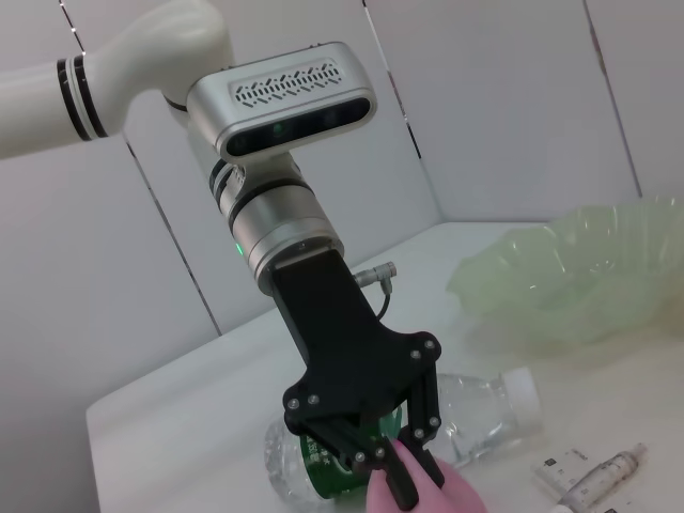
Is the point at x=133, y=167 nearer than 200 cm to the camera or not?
yep
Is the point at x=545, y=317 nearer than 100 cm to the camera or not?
yep
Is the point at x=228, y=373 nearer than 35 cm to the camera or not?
nope
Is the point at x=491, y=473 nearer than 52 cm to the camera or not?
yep
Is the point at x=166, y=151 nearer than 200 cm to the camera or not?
yep
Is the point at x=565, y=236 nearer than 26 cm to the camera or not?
nope
